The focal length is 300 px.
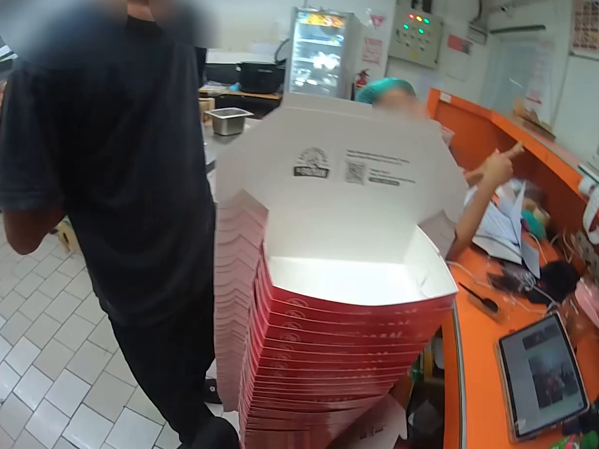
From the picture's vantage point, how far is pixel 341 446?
54.6cm

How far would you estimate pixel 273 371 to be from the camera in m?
0.284

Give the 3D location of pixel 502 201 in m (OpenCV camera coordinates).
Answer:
(0.927, -0.128, 1.154)

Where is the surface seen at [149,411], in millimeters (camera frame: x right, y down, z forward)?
(-596, 744, 933)

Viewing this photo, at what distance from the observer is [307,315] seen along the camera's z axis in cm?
23.6

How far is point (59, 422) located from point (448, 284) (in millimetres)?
1416

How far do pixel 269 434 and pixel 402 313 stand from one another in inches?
21.39

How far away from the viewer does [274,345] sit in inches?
10.31

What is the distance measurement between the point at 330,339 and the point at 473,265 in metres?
0.695

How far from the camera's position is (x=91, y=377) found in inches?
37.63

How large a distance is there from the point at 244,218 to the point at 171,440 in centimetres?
106.4

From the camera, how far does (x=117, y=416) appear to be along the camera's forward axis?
2.828ft

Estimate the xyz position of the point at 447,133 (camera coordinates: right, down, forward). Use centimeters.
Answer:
(69.6, -43.9, 125.5)

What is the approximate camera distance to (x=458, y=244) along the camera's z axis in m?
0.763

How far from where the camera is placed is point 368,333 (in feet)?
0.846

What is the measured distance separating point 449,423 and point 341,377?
34.7cm

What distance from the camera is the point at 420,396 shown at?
1.021 metres
